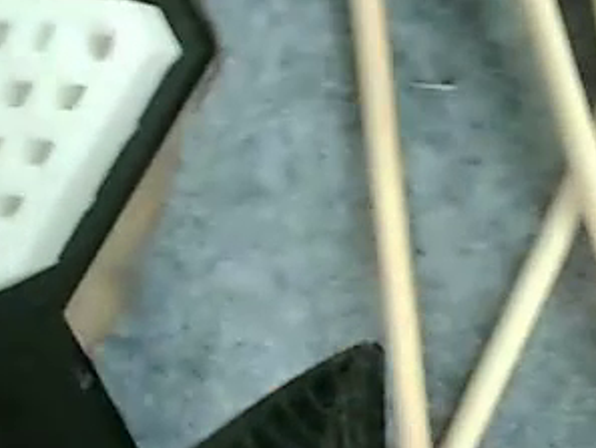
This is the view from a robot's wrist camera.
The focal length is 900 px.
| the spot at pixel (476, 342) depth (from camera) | 16.2 cm |
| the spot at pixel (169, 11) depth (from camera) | 16.3 cm |
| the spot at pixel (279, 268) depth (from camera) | 16.7 cm |
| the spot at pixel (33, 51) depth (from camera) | 15.6 cm |
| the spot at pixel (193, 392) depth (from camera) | 17.5 cm |
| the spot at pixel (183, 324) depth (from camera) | 17.3 cm |
